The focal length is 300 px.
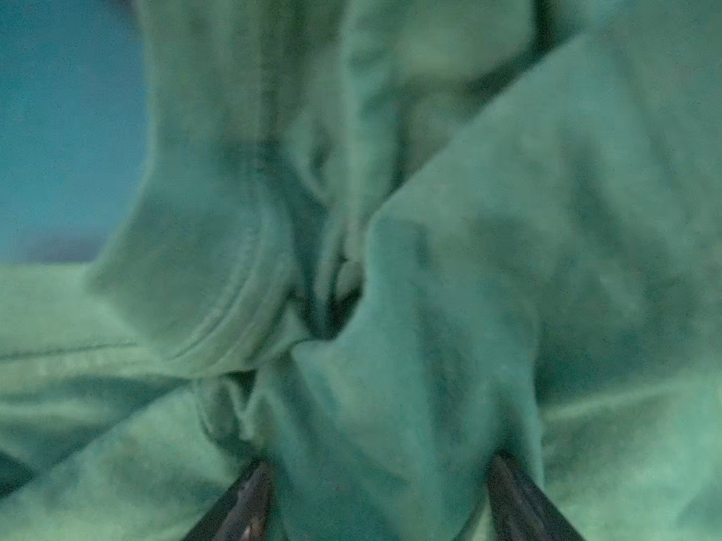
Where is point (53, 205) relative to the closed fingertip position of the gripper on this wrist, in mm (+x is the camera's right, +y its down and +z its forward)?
(-96, -73, 6)

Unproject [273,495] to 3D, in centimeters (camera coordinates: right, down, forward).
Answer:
(-2.5, 6.1, 8.6)

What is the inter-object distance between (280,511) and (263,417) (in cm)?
2.5

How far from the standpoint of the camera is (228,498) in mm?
73

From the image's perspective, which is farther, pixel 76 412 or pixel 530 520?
pixel 76 412

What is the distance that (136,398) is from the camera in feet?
0.312

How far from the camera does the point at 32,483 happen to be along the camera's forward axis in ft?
0.299

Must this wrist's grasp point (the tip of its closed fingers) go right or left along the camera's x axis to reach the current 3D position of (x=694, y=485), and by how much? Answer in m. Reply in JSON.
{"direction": "right", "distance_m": 0.100}

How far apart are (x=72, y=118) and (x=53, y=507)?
106 mm

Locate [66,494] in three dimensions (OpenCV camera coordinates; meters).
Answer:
(-0.085, 0.060, 0.090)

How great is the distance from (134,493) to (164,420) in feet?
0.068

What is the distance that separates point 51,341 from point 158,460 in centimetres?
4.6

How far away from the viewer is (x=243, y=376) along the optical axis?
0.309 ft

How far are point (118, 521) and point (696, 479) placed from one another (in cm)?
17.5

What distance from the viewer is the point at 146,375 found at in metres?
0.095

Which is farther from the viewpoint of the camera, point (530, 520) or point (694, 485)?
point (694, 485)

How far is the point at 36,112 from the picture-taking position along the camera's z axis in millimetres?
98

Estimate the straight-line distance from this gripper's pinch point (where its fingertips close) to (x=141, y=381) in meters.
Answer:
0.075

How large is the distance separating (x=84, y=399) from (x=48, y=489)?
0.98 inches

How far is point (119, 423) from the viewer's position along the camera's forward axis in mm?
93

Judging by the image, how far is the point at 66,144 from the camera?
97mm

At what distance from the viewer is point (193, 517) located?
0.089 meters

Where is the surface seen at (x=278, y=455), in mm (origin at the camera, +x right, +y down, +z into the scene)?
(-24, 51, 88)
